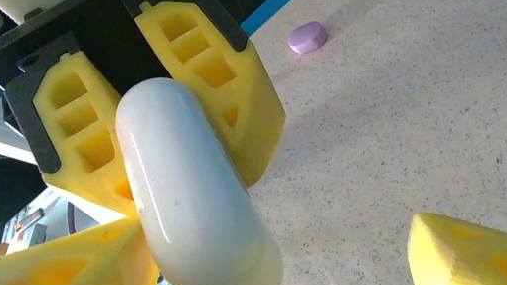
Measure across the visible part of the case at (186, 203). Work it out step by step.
Actual span: about 2.1 cm
Opposite edges: (143, 228), (239, 175)
Span in the image = sqrt((239 - 143)^2 + (228 - 175)^2) = 110 px
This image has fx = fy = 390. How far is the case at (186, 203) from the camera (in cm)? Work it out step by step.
Distance from the camera = focal length * actual span / span in the image = 390 * 2.1 / 110 = 7.4 cm
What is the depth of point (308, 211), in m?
0.453
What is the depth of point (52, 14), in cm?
13.3
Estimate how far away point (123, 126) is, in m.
0.090
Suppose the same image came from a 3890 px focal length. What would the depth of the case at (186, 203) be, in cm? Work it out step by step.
Distance from the camera = focal length * actual span / span in the image = 3890 * 2.1 / 110 = 74.3 cm
